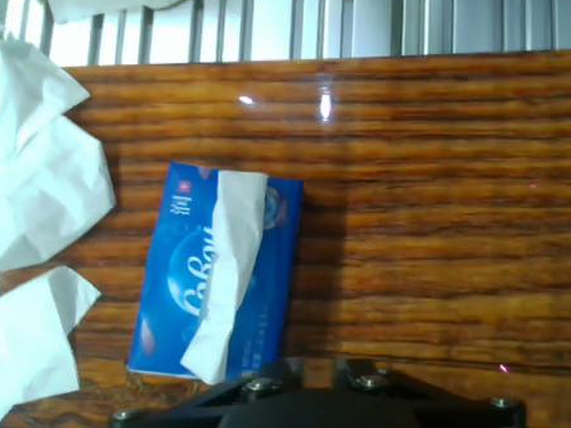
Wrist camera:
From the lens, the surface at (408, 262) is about 0.420 m away.
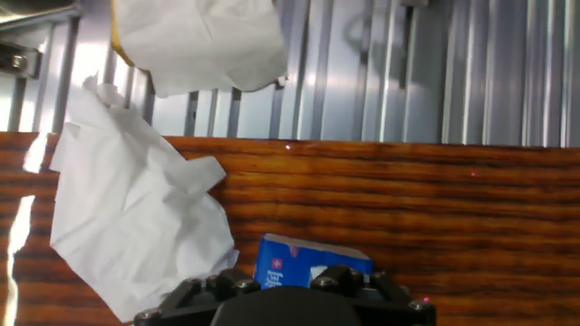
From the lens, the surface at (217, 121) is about 0.384 m away.
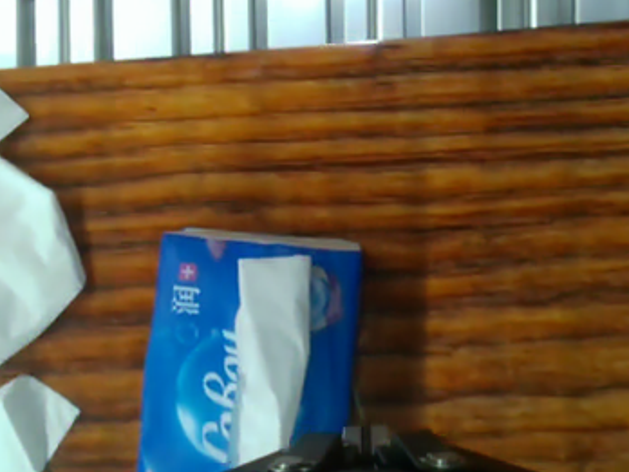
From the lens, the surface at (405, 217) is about 0.415 m away.
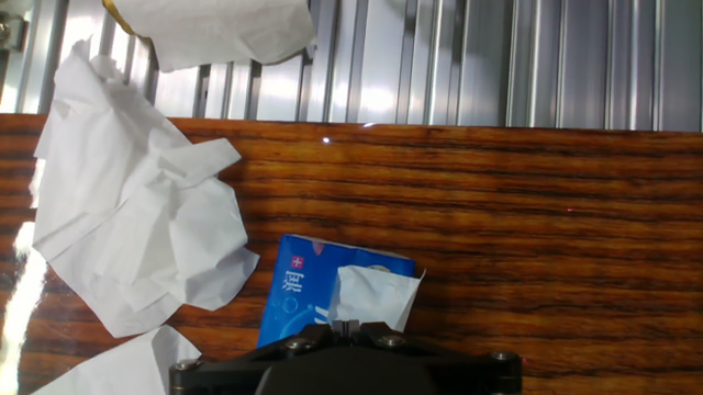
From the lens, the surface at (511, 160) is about 0.385 m away.
